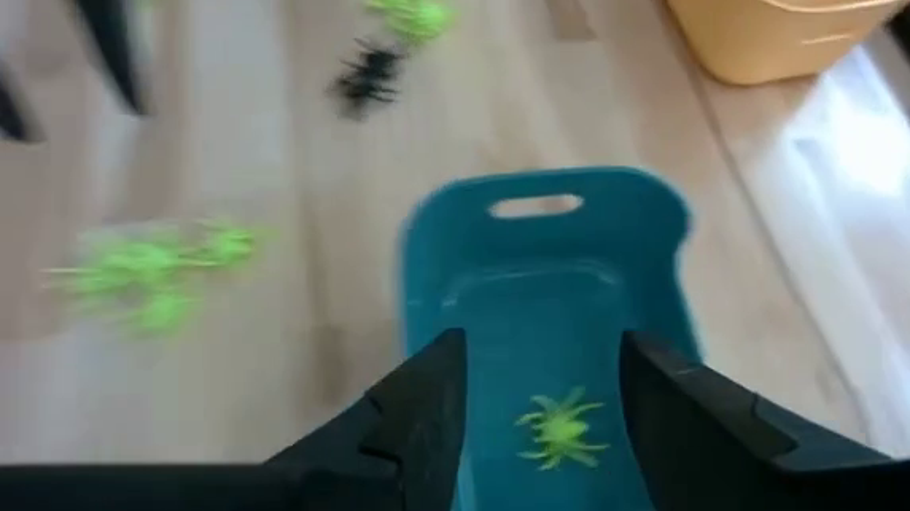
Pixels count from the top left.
If a robot asked for the rightmost of the lime green plastic spider at pixel (560,430) and the black spider at pixel (358,85) picked the lime green plastic spider at pixel (560,430), did it make a mistake?
Answer: No.
Starting your eye at the black spider at pixel (358,85) in the image and moving it to the lime green plastic spider at pixel (560,430), does your gaze move right or left?
Answer: Right.
Suppose the picture is drawn on a screen starting at its top row. Which shows up first, the black spider at pixel (358,85) or the lime green plastic spider at pixel (560,430)?
Answer: The black spider.
